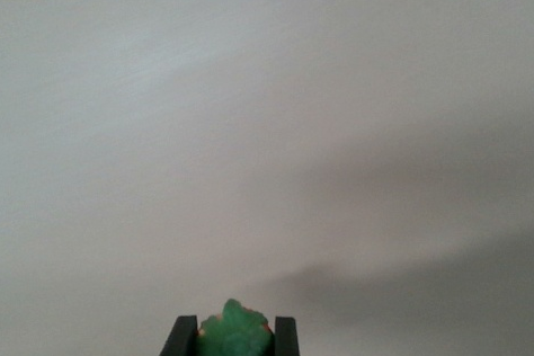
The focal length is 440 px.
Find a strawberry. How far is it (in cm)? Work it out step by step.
Location: (234, 340)
Edge pixels: (196, 352), (273, 352)
Size in pixels = 273 - 196 = 77 px
Real size ≈ 2.4 cm
Depth = focal length * real size / size in pixels = 440 * 2.4 / 77 = 13.7 cm
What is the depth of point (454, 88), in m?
0.194
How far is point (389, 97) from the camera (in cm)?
19.8
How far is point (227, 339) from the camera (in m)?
0.135
